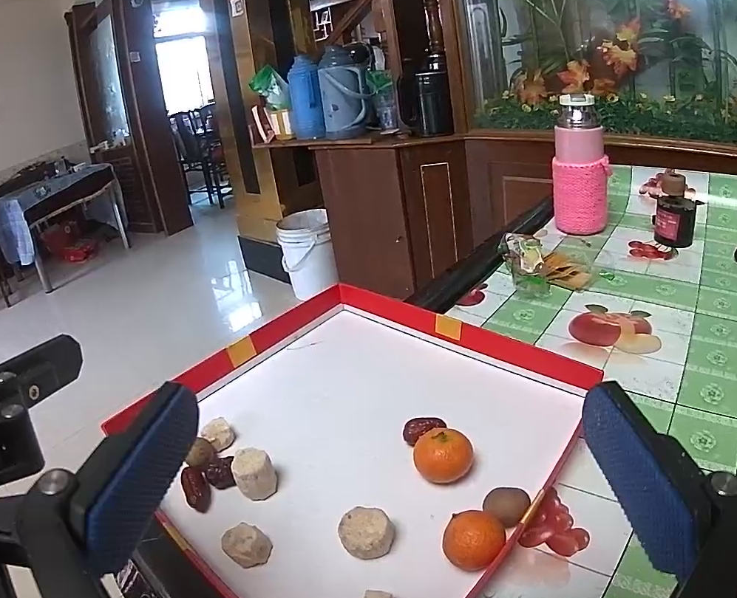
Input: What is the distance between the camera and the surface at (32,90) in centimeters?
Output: 343 centimeters
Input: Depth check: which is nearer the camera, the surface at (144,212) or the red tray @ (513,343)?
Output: the red tray @ (513,343)
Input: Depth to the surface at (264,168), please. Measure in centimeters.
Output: 215 centimeters
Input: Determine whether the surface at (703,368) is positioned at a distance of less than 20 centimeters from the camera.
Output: no
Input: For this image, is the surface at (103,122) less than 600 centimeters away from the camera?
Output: yes
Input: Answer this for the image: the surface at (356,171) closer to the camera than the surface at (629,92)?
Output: no
